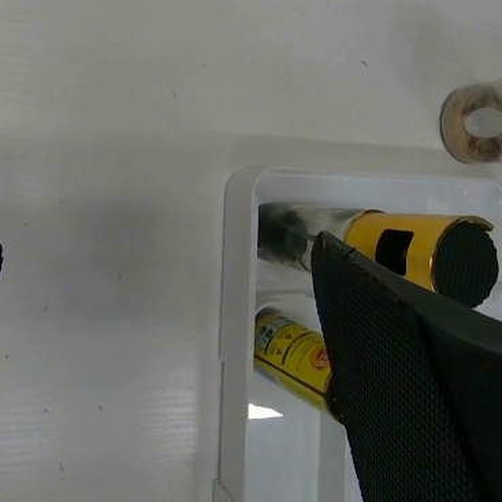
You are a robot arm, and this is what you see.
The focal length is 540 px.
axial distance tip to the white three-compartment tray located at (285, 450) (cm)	1.2
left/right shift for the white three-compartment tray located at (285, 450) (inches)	right: 3.4
